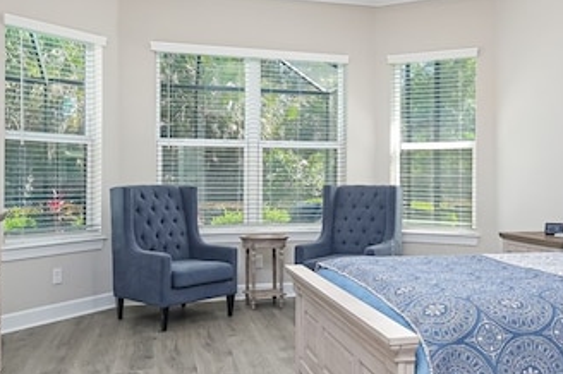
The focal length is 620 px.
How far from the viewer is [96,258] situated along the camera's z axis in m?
5.44

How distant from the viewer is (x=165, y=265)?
15.3 ft

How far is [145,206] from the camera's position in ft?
17.0

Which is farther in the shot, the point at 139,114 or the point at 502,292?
the point at 139,114

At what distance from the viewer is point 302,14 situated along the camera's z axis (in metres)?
5.91

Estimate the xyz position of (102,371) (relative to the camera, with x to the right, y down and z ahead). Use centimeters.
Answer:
(-104, 108, 384)

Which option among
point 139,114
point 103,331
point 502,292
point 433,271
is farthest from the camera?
point 139,114

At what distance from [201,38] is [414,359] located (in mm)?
4359

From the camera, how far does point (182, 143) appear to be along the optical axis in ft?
18.9

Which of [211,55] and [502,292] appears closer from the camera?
[502,292]

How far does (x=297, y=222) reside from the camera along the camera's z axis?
238 inches

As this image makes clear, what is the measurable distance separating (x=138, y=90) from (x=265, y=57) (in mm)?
1176

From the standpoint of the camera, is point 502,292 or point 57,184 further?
point 57,184

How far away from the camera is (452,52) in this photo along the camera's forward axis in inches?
219

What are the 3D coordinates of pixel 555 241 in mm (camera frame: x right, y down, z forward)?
(1765, 349, 3862)

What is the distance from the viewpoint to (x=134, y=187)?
5.09 meters

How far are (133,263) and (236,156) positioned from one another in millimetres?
1518

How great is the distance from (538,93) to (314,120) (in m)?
2.13

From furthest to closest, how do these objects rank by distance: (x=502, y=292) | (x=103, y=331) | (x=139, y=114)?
(x=139, y=114) → (x=103, y=331) → (x=502, y=292)

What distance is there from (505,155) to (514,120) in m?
0.32

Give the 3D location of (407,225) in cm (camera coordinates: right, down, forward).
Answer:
(121, 37, 588)

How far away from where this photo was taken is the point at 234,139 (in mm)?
5884

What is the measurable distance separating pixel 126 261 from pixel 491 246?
10.2 feet
